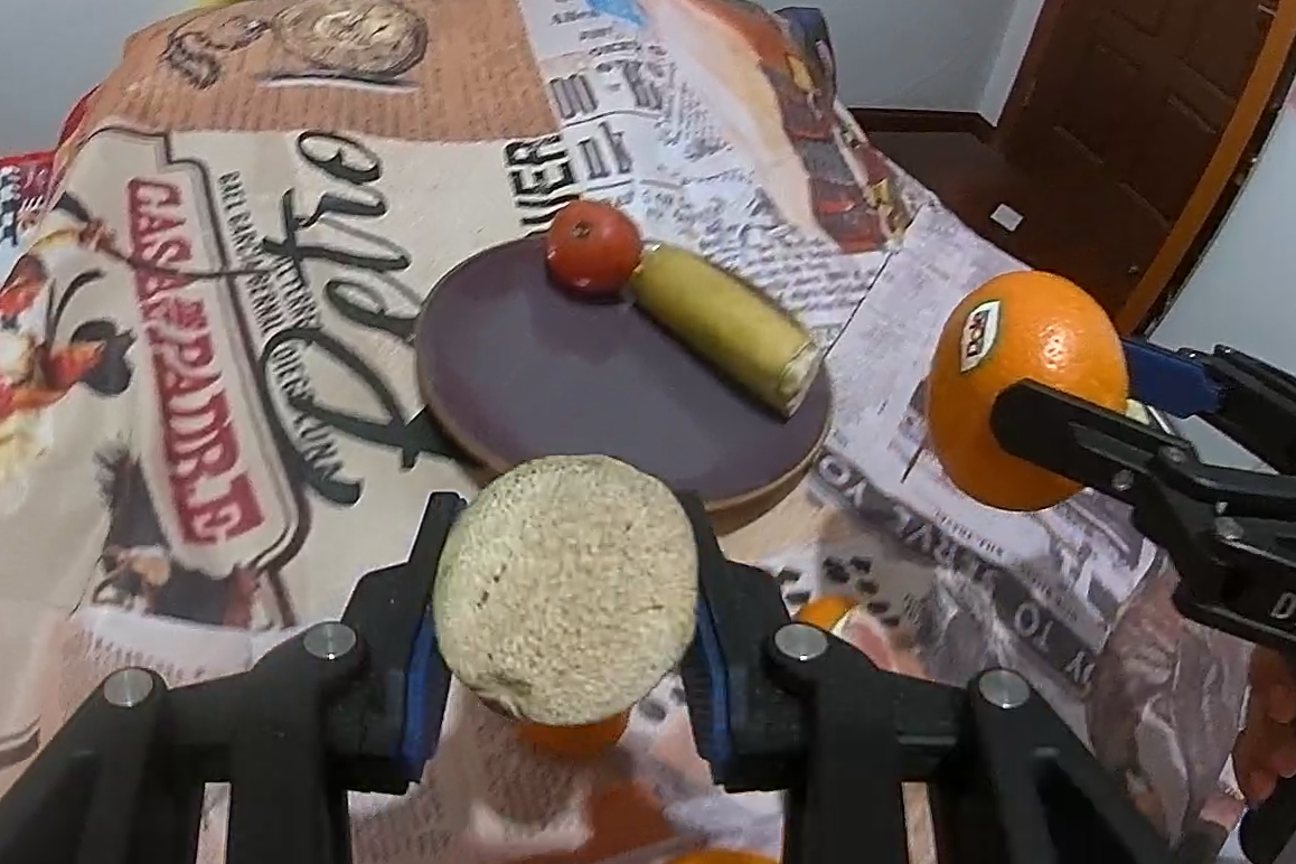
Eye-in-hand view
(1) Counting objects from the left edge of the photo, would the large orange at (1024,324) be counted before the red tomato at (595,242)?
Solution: No
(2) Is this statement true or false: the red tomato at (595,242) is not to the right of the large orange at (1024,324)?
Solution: True
